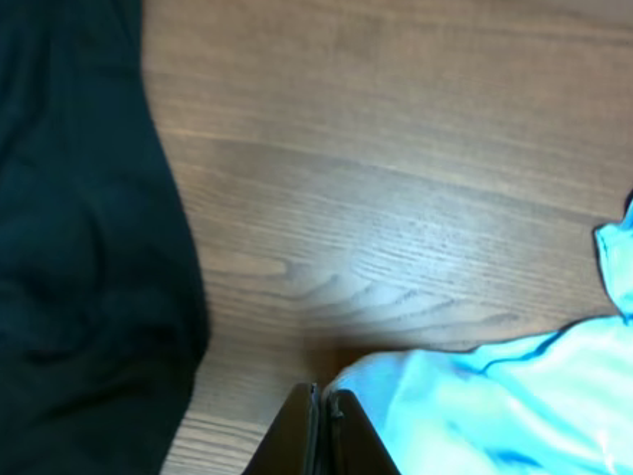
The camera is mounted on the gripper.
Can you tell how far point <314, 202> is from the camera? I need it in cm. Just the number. 36.3
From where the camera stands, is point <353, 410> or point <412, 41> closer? point <353, 410>
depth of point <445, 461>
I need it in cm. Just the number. 33.2
